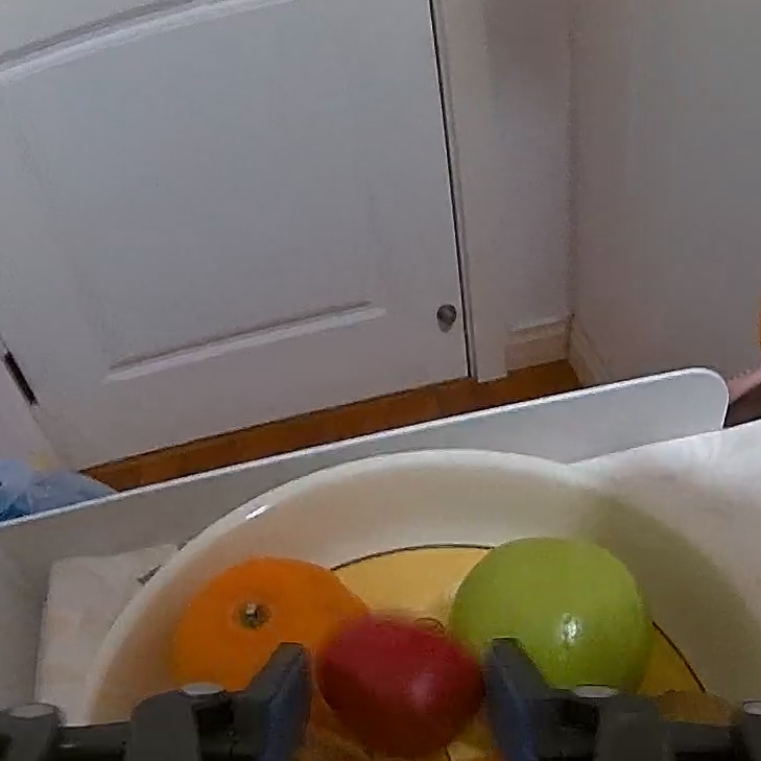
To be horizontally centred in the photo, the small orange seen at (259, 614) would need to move right.
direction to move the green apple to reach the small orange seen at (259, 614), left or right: left
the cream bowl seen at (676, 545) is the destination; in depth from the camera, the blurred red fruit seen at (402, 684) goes farther
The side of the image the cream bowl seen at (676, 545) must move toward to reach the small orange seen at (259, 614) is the left.
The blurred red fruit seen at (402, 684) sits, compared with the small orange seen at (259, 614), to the right in the photo.
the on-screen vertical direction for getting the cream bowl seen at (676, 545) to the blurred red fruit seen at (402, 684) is down
